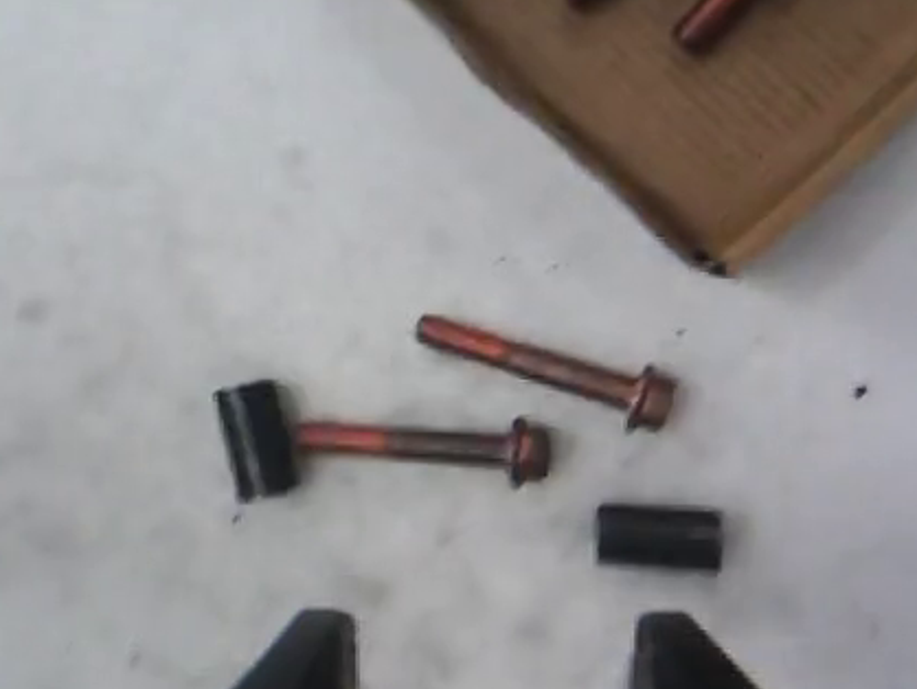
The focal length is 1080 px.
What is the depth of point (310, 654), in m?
0.103
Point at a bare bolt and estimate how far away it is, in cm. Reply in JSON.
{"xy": [542, 367], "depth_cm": 29.8}
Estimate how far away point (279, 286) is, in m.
0.318
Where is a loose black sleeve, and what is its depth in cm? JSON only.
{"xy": [657, 536], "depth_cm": 29.1}
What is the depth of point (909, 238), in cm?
29.2
